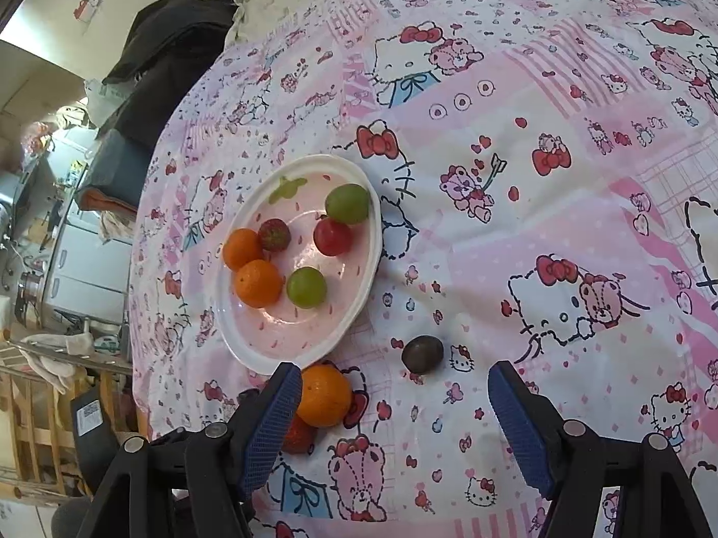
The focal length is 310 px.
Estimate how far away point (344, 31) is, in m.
0.335
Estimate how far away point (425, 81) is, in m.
0.234
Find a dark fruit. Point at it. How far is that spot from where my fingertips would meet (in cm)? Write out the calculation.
Where the fingertips would meet: at (397, 371), depth ≈ 12.9 cm
Dark fruit: at (332, 237), depth ≈ 23.8 cm
Ahead = object depth − fingertip depth = 23.8 − 12.9 = 10.9 cm
Right of the fingertips ≈ -4.9 cm
Down from the fingertips ≈ -7.3 cm
Total distance = √(ahead² + right² + down²) = √(10.9² + (-4.9)² + (-7.3)²) = 14.0 cm
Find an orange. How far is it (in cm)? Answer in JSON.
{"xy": [326, 400], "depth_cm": 19.1}
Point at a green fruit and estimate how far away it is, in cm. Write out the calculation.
Pixel: (346, 202)
Edges: (325, 204), (369, 204)
Apparent size = 369 − 325 = 44 px
Actual size ≈ 3.3 cm
Depth = focal length × actual size / apparent size = 310 × 3.3 / 44 = 23.2 cm
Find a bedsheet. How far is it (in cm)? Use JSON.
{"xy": [581, 136], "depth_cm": 15.8}
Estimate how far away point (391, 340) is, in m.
0.209
